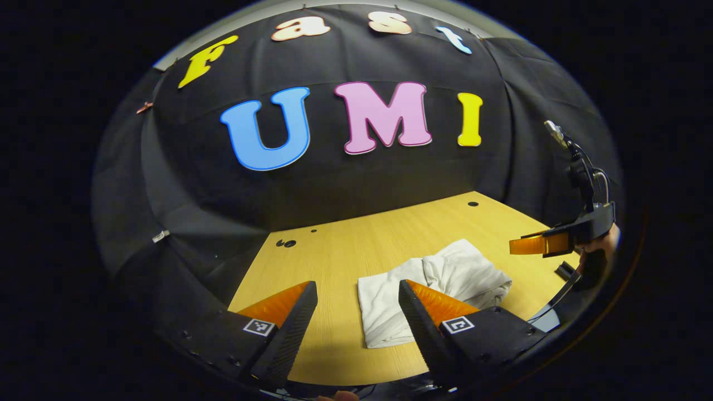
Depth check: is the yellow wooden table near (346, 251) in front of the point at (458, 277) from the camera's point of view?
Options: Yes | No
No
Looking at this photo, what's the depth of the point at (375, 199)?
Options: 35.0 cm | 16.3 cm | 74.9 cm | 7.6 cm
74.9 cm
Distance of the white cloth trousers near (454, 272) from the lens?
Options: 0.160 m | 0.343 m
0.343 m
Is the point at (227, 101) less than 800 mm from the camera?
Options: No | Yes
Yes
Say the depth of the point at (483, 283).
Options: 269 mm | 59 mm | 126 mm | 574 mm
269 mm
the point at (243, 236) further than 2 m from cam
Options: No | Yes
No
